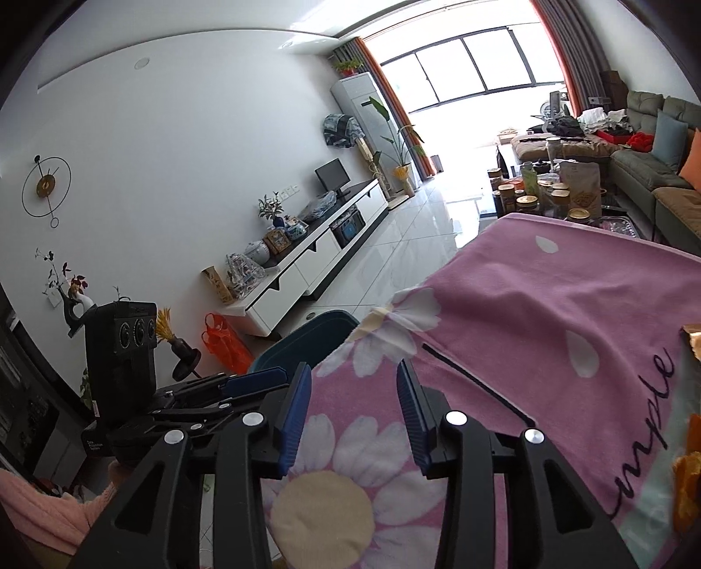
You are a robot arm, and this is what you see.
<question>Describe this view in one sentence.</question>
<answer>A black gripper is in front of a table with a pink floral cloth, in a bright living room with a sofa, a low white cabinet and large windows.</answer>
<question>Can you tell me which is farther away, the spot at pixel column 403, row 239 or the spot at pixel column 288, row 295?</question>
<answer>spot at pixel column 403, row 239</answer>
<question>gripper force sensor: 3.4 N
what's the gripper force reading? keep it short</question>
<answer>3.4 N</answer>
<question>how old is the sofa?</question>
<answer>Can't tell from a photo.</answer>
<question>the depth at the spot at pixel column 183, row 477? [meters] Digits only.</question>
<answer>0.05</answer>
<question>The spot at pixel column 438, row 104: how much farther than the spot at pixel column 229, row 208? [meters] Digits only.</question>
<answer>1.66</answer>
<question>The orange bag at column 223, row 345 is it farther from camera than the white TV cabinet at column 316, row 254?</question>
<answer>No</answer>
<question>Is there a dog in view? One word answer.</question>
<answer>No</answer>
